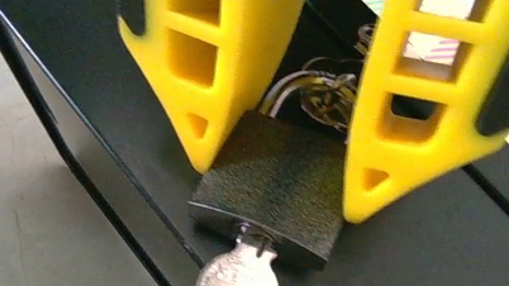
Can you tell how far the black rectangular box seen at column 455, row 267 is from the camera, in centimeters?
11.9 cm
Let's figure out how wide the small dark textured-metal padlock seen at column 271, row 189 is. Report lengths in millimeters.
29 mm
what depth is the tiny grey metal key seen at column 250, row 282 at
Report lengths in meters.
0.102 m
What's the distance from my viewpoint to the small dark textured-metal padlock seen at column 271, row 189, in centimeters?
10.6 cm
